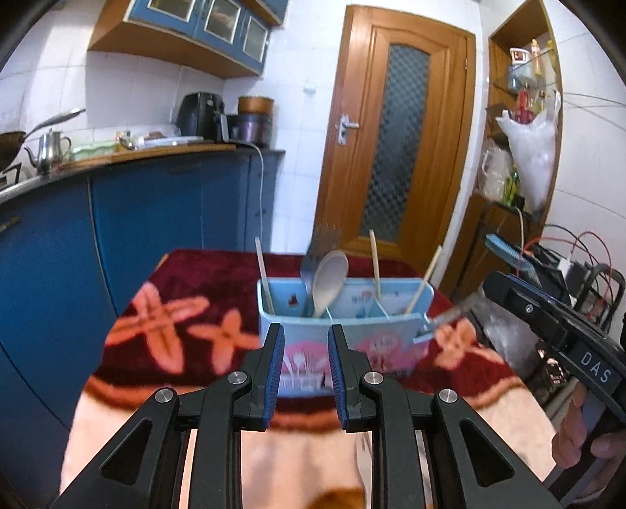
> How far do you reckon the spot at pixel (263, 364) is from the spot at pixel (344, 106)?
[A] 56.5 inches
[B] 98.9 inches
[A] 56.5 inches
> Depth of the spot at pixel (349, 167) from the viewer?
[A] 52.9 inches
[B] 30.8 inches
[A] 52.9 inches
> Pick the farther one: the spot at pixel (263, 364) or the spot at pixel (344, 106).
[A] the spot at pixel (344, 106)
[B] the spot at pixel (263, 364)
[A] the spot at pixel (344, 106)
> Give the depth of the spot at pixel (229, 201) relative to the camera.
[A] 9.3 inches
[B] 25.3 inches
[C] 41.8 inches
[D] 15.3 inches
[C] 41.8 inches
